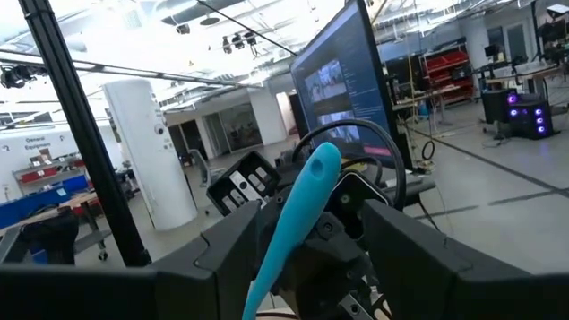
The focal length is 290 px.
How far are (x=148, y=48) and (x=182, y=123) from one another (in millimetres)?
1645

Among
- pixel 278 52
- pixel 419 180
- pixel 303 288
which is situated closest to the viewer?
pixel 303 288

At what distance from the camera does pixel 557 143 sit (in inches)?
137.88

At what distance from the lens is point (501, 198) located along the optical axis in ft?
8.719

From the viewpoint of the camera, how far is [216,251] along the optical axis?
0.066 metres

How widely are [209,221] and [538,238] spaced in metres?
3.556

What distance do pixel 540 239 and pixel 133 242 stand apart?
2.556 meters

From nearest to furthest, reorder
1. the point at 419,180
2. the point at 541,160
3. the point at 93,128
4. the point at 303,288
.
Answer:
the point at 303,288 < the point at 93,128 < the point at 419,180 < the point at 541,160

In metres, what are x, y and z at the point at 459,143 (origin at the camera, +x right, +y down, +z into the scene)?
(2.790, -0.258, 4.597)

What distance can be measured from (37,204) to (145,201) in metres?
1.485

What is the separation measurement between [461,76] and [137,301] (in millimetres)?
6536

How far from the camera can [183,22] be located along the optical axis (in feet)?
11.703

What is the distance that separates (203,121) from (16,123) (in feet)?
9.371

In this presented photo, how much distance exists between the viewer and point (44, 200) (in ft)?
9.957

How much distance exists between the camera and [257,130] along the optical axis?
566.3 centimetres

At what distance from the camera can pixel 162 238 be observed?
3964mm

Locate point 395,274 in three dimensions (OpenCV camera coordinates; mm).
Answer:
(31, 32, 81)

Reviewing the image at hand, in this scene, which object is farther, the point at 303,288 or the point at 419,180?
the point at 419,180

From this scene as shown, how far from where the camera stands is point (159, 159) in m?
4.190

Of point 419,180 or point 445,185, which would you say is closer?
point 419,180

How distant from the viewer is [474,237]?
88.29 inches

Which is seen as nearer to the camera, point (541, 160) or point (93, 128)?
point (93, 128)

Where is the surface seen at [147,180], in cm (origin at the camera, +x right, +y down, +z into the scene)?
(-198.3, 29.8, 418.1)
